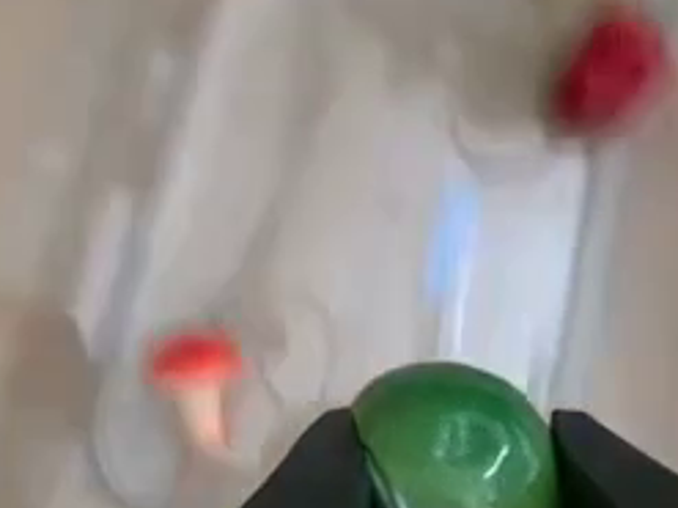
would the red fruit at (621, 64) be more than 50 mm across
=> no
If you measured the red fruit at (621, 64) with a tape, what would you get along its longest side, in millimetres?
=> 39 mm.
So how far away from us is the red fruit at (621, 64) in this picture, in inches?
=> Around 10.5 in.
